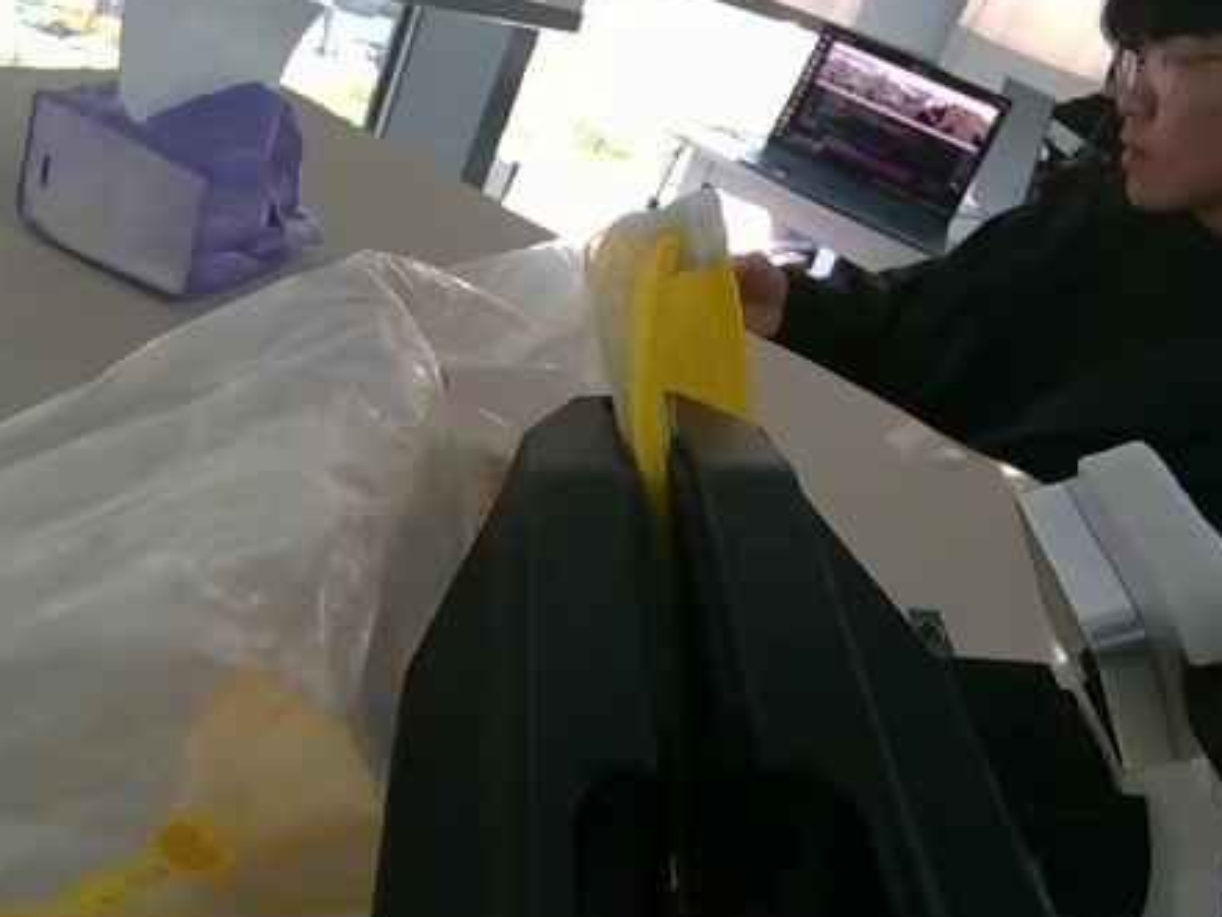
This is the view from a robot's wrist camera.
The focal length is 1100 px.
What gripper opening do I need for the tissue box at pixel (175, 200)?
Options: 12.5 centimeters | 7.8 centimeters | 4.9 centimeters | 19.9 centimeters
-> 7.8 centimeters
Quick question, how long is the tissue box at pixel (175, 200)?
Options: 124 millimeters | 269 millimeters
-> 124 millimeters
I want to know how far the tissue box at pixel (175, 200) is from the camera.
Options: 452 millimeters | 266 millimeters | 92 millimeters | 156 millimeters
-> 452 millimeters
